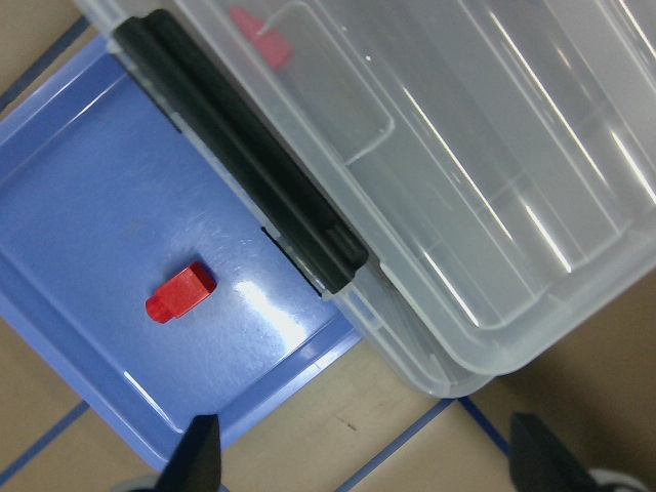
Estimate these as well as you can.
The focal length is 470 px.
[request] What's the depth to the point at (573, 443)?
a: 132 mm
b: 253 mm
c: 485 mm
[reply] c
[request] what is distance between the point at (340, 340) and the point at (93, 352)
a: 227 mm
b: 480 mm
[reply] a
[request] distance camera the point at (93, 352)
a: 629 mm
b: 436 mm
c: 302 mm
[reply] b
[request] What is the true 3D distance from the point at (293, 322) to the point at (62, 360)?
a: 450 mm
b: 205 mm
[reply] b
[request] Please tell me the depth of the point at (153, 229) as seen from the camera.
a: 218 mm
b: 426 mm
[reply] b
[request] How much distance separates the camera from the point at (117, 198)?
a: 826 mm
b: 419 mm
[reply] b
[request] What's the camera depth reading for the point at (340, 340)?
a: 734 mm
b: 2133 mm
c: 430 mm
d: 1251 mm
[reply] c
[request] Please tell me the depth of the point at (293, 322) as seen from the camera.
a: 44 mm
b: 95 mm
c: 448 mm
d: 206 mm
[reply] c
